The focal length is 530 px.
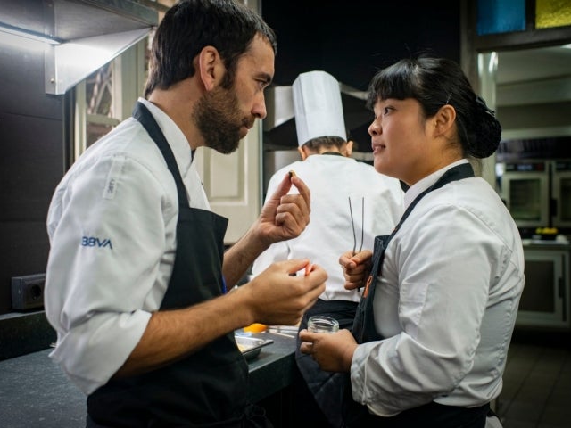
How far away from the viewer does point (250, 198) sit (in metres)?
2.99

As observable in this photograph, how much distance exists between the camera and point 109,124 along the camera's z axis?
235 centimetres

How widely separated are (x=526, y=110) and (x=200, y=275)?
8.19m

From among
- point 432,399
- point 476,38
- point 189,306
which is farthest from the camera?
point 476,38

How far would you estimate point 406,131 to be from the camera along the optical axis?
1.42 meters

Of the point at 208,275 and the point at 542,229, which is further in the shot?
the point at 542,229

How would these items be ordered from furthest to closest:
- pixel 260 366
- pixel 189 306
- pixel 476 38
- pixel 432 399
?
1. pixel 476 38
2. pixel 260 366
3. pixel 432 399
4. pixel 189 306

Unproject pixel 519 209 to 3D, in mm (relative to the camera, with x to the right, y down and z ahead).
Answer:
(3458, -72, 7786)

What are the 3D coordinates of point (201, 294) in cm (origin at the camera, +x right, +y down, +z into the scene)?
(-17, 16, 103)

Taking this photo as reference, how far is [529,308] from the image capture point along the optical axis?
5941 mm

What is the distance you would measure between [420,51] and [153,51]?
2781 mm

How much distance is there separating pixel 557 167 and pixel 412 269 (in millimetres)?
7290

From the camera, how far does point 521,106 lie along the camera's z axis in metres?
8.08

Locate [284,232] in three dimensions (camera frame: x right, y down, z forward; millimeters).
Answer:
(-4, 52, 1488)

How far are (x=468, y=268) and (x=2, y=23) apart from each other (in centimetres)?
165

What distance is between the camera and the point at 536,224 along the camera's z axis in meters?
7.63

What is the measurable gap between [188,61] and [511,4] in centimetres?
278

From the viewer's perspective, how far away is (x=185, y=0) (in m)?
1.18

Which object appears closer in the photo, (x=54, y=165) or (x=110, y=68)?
(x=54, y=165)

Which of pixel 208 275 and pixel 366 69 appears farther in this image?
pixel 366 69

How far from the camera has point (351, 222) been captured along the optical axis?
2510 millimetres

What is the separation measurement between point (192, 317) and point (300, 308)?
8.8 inches

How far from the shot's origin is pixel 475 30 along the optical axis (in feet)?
10.8
